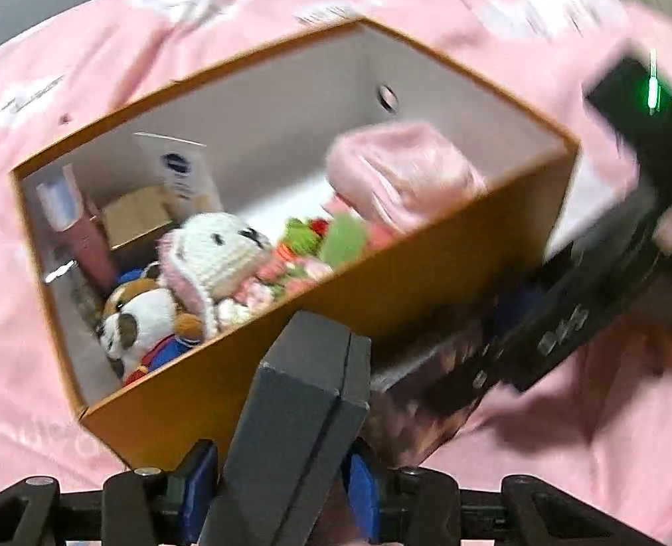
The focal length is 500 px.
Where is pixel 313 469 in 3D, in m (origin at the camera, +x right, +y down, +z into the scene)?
(-0.006, 0.055, 0.132)

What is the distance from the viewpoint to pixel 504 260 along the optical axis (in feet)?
0.948

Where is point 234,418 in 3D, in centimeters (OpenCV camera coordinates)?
(-4.9, 7.0, 22.8)

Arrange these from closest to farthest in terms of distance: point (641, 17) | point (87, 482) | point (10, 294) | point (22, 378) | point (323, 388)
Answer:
point (323, 388)
point (87, 482)
point (22, 378)
point (10, 294)
point (641, 17)

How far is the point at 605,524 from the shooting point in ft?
0.232

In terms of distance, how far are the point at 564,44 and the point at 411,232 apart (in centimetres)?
31.5

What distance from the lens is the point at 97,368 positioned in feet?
0.775

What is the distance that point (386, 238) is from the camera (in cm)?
28.6

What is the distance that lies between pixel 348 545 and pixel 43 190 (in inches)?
11.03

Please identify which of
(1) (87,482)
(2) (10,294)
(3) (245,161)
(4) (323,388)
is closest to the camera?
(4) (323,388)

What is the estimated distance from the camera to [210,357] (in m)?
0.192

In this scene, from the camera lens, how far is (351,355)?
6.20 inches

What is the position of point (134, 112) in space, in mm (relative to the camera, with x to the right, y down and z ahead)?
(-138, -117, 316)

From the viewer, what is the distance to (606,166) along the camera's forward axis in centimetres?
32.8

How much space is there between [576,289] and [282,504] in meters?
0.135

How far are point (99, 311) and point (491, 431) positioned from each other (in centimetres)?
24.2

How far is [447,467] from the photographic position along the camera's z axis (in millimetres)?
210

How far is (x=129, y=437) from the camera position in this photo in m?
0.193

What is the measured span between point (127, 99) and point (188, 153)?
329 mm

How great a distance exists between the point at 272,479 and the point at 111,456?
170mm

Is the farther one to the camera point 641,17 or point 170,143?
point 641,17

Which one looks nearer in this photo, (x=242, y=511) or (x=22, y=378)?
(x=242, y=511)

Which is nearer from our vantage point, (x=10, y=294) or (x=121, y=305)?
(x=121, y=305)
